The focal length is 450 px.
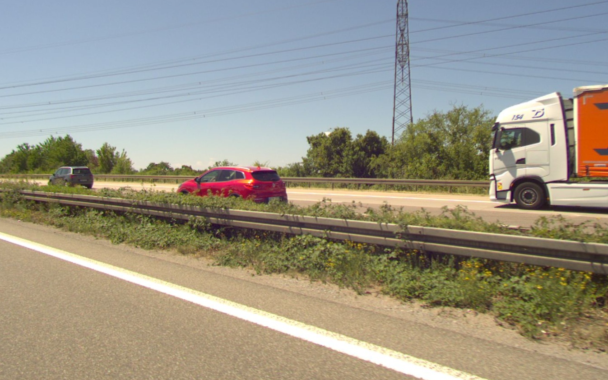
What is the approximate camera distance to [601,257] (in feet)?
15.5

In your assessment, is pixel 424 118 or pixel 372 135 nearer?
pixel 372 135

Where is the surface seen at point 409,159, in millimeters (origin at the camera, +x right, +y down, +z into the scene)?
(7479, -2127, 32193)

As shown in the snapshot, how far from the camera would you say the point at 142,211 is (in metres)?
10.4

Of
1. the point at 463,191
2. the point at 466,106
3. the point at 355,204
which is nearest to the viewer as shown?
the point at 355,204

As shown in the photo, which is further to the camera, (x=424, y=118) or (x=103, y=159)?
(x=103, y=159)

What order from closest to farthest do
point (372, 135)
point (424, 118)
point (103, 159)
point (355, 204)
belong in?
point (355, 204) < point (372, 135) < point (424, 118) < point (103, 159)

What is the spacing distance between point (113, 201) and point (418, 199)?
1412 centimetres

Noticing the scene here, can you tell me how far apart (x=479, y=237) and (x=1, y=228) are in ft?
36.7

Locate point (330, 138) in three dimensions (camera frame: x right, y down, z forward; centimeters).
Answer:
(198, -382, 3408)

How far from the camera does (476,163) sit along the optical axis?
1151 inches

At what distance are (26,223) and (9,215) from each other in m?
2.18

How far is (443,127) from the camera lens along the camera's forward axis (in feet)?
140

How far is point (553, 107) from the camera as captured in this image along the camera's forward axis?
15596 mm

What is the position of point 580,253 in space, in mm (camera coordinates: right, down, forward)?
(2879, 640, 4841)

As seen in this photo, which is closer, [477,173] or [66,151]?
[477,173]

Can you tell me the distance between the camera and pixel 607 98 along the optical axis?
1449cm

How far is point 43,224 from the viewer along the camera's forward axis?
12.0 metres

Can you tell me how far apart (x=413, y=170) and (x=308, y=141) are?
9925 millimetres

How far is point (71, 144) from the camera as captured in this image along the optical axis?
7417 cm

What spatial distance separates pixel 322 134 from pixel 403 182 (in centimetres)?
1194

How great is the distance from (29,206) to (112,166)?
47613 mm

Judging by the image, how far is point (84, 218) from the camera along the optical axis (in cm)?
1238
